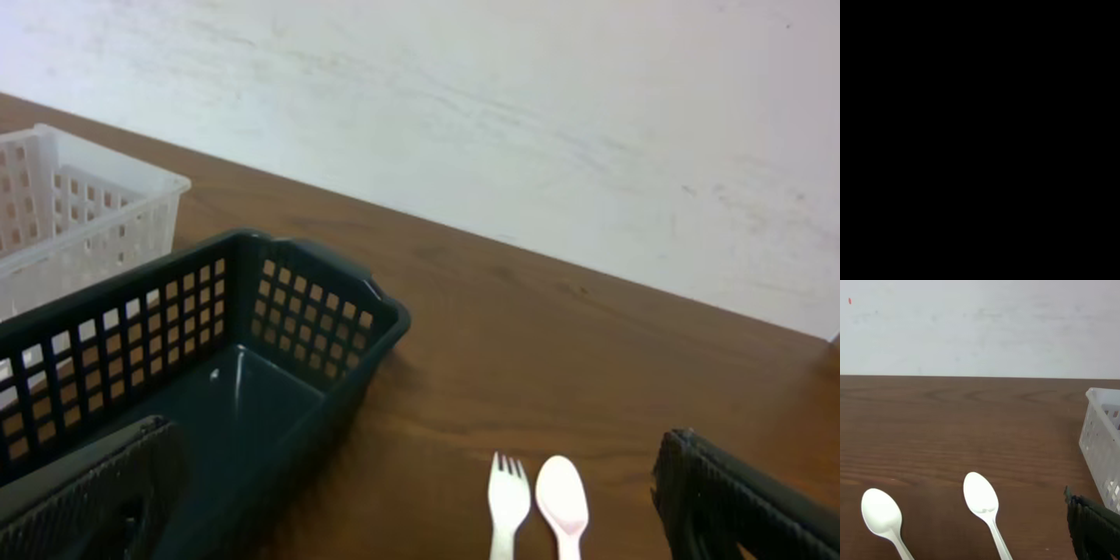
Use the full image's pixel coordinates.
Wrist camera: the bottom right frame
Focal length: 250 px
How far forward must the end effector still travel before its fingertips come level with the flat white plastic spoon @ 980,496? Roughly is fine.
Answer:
15 centimetres
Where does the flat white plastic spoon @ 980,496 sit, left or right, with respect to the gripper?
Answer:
right
